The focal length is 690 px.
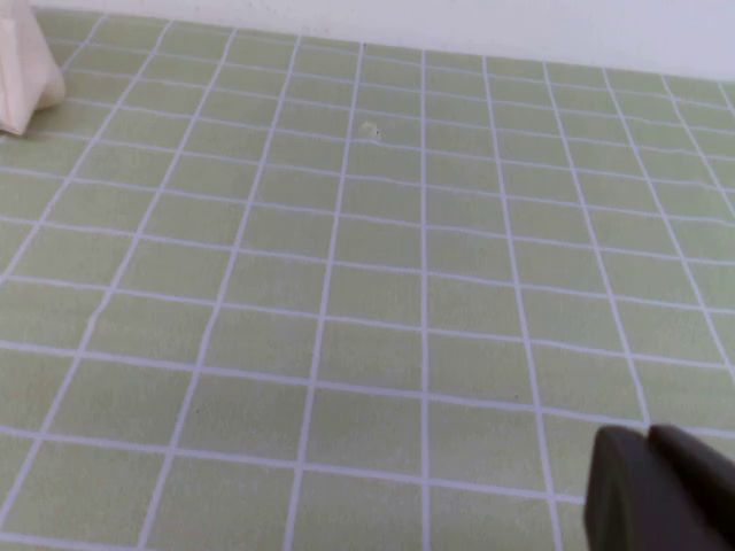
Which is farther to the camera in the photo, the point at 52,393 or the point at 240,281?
the point at 240,281

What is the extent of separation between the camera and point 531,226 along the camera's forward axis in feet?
1.334

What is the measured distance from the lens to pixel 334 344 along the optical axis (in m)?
0.318

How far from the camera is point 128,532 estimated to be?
0.793 ft

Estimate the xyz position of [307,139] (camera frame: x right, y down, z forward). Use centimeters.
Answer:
(-3.7, -9.6, 44.4)

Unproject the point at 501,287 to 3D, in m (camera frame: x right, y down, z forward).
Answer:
(0.071, -0.002, 0.364)

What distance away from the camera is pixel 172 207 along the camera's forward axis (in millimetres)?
375

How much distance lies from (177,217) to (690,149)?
362mm

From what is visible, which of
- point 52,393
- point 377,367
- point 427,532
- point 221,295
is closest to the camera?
point 427,532

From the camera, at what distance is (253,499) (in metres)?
0.257

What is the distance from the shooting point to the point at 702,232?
42.7 centimetres

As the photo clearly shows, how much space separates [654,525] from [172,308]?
0.267 meters

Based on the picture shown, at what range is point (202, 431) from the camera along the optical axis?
0.275 metres

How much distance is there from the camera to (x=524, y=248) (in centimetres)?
39.1

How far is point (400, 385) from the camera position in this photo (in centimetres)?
30.6

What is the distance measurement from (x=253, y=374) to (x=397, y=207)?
0.494 ft

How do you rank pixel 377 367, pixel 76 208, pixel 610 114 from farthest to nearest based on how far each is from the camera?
pixel 610 114
pixel 76 208
pixel 377 367

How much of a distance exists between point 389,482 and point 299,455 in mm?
37

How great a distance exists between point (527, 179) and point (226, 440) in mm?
265

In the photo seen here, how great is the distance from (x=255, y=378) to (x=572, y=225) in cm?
21.9

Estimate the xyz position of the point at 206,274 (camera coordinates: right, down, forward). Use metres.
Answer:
(-0.078, -0.008, 0.340)

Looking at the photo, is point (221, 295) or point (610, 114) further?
point (610, 114)

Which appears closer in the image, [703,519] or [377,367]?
[703,519]
